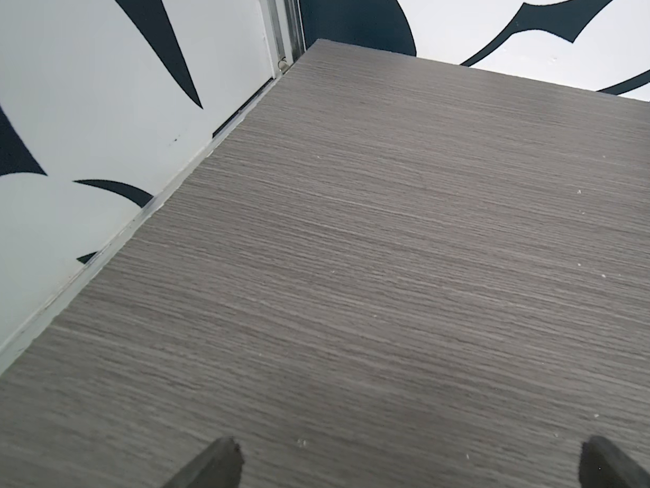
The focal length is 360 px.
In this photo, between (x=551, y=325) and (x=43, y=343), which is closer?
(x=551, y=325)

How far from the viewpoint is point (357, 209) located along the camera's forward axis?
248 millimetres

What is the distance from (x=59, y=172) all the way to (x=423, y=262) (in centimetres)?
24.6

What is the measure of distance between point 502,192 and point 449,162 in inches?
1.94

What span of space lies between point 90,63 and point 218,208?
125 mm

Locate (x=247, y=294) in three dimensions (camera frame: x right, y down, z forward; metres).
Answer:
(-0.041, 0.027, 0.213)

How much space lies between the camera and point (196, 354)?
193mm

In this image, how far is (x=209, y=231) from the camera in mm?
247

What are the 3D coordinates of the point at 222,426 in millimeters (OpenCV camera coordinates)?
(-43, 75, 168)

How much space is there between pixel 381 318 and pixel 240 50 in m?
0.335

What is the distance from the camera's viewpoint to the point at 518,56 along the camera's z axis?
36.3 cm

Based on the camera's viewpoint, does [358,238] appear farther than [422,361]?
Yes

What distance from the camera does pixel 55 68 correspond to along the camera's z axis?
0.267 meters

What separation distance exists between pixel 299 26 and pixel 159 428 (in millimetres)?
421

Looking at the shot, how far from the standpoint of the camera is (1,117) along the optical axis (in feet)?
0.815

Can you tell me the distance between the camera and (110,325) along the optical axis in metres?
0.211

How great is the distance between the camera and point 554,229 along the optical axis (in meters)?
0.215

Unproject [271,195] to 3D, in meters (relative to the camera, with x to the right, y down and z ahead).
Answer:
(-0.034, -0.031, 0.264)

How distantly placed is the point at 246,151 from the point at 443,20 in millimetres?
261

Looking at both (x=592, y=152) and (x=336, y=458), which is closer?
(x=336, y=458)

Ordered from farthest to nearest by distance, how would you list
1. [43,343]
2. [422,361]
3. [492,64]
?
[492,64] > [43,343] > [422,361]

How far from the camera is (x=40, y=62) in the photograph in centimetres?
25.9

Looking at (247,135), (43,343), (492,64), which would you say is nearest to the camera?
(43,343)
